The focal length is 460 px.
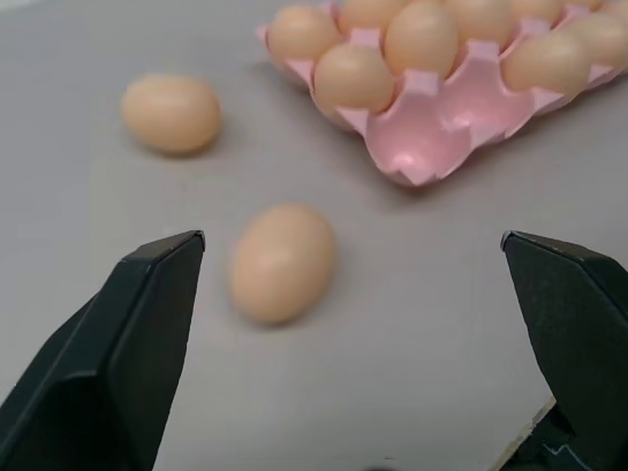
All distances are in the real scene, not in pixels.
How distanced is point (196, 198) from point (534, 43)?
7.36 inches

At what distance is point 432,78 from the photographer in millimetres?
223

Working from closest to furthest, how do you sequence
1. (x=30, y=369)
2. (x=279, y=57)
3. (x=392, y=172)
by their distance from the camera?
(x=30, y=369) → (x=392, y=172) → (x=279, y=57)

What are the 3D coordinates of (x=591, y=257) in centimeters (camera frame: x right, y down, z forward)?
(4.8, 0.4, 7.9)

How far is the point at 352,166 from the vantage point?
23.2 centimetres

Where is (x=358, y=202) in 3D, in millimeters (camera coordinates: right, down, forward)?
(22, -16, 218)

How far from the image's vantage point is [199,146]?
22.2 centimetres

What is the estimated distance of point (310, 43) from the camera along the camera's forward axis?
0.231 metres

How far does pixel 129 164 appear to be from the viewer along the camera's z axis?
0.222m

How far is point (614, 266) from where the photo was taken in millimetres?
76

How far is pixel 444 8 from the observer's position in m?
0.236

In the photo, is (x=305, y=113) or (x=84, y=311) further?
(x=305, y=113)

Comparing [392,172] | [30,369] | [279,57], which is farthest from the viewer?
[279,57]

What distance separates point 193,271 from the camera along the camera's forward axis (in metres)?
0.092

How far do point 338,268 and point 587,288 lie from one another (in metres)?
0.126

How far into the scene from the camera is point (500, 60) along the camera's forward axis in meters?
0.244

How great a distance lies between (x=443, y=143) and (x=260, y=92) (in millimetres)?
107

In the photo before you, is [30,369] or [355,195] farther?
[355,195]

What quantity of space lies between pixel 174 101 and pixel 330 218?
0.091 metres

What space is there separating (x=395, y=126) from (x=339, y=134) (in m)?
0.033

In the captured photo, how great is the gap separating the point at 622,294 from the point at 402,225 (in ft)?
0.468

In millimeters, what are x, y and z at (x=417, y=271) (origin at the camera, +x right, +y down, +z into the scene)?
(45, 15, 197)

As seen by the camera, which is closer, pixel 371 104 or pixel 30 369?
pixel 30 369
